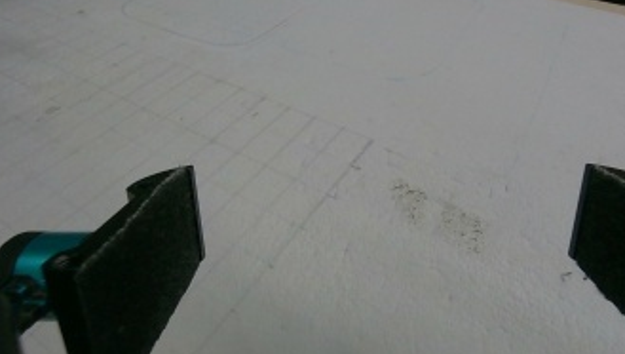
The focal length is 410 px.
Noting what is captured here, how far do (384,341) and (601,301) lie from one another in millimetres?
91

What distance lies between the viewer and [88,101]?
271mm

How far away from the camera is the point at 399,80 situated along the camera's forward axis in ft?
0.899

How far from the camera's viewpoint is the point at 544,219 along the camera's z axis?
0.190 m

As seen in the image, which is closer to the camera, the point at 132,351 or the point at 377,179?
the point at 132,351

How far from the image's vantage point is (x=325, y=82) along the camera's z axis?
27.5 centimetres

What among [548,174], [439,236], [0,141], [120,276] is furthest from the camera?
[0,141]

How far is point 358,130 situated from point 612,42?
229 mm

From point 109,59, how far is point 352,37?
0.180 m

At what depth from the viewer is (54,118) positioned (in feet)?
0.852

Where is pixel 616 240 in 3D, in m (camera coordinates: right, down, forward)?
(0.061, 0.013, 0.078)

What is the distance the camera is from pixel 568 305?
0.526ft

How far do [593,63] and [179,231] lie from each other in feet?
1.036

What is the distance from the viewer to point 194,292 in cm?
17.4

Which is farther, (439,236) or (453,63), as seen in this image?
(453,63)

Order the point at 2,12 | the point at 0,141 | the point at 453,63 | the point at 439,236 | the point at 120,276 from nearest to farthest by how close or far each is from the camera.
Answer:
the point at 120,276, the point at 439,236, the point at 0,141, the point at 453,63, the point at 2,12

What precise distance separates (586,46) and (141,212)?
345 mm

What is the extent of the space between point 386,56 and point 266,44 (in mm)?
91

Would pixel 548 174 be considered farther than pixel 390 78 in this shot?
No

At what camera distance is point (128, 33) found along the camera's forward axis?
333mm

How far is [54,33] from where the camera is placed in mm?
338

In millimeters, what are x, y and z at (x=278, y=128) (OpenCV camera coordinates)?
(-20, -29, 244)

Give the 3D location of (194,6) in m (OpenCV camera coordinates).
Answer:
(-0.102, -0.149, 0.365)
